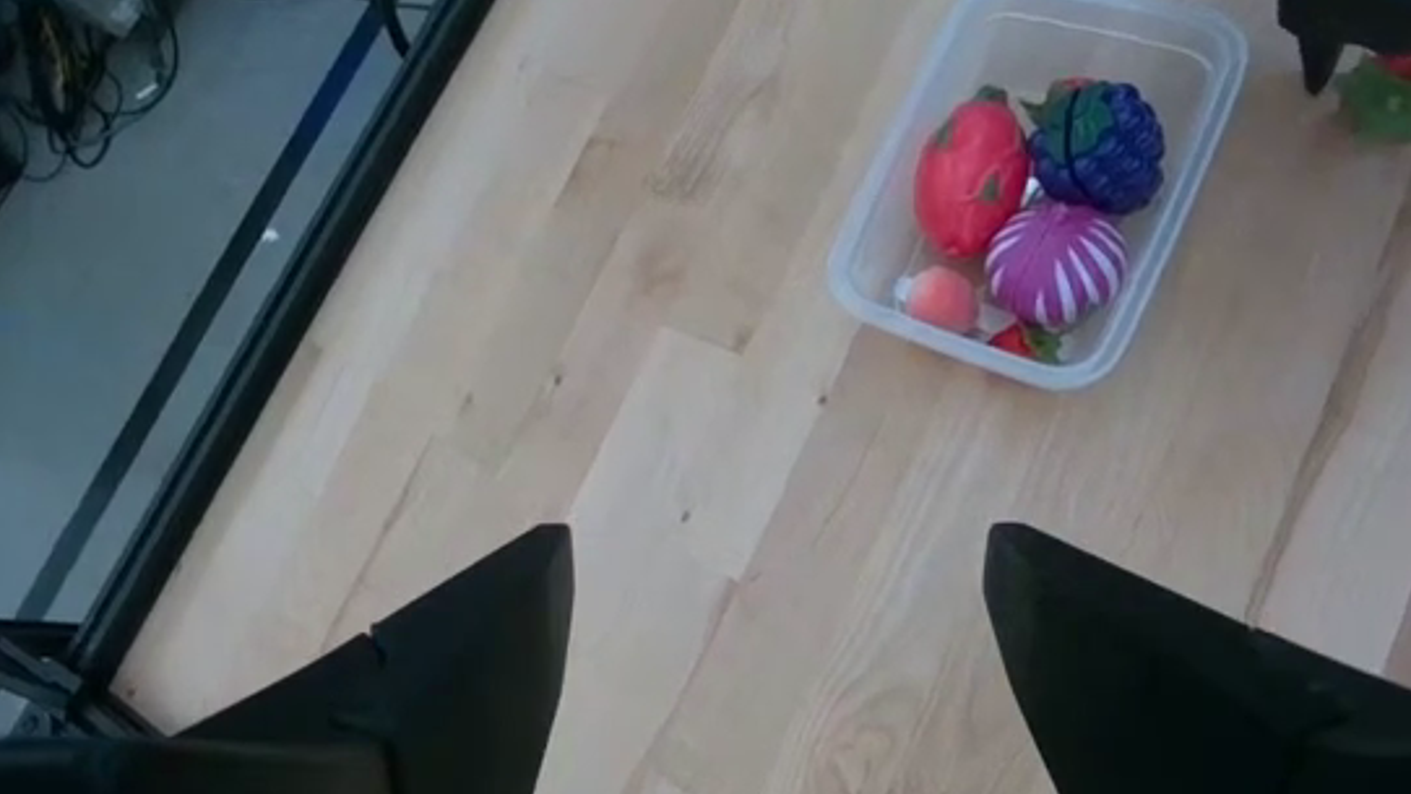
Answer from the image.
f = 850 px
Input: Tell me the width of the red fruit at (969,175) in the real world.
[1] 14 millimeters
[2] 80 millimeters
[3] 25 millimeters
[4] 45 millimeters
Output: [4] 45 millimeters
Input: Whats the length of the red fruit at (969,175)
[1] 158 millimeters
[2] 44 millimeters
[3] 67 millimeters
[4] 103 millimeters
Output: [3] 67 millimeters
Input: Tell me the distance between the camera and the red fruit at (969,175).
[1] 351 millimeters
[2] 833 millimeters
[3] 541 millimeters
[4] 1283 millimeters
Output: [1] 351 millimeters
